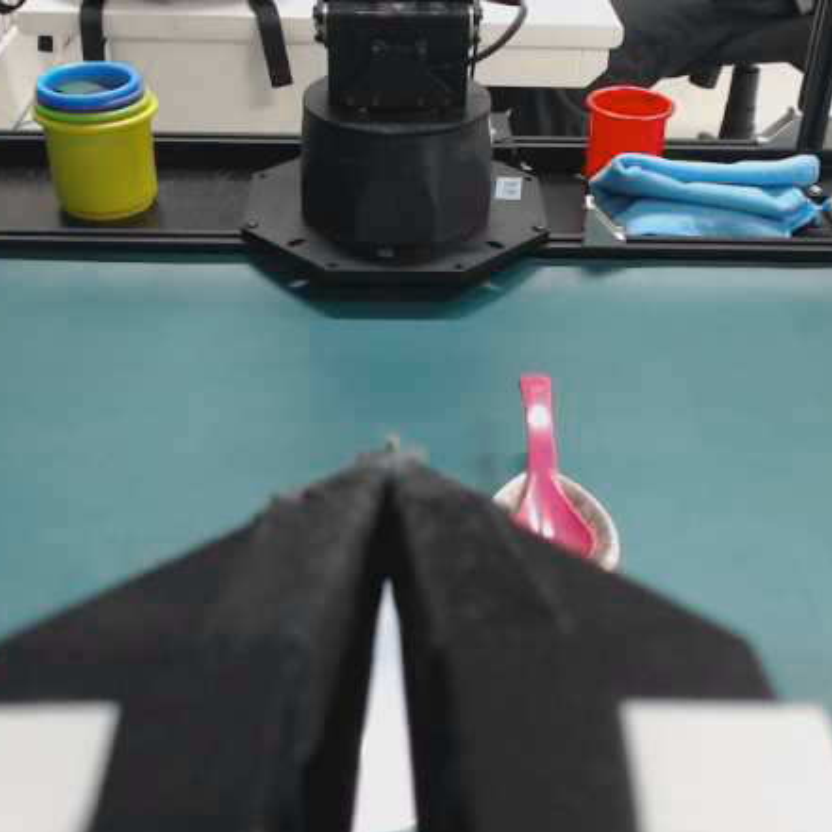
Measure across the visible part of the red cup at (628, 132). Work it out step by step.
Physical size ~ 5.7 cm
Edges: (585, 132), (665, 132)
Size in the image = 665 - 585 = 80 px
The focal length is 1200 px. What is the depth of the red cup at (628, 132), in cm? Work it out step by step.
Distance = focal length * physical size / size in the image = 1200 * 5.7 / 80 = 85.5 cm
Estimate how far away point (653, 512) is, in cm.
54.0
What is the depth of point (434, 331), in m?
0.677
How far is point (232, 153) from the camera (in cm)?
88.0
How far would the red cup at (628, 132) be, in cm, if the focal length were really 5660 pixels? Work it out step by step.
Distance = focal length * physical size / size in the image = 5660 * 5.7 / 80 = 403.3 cm
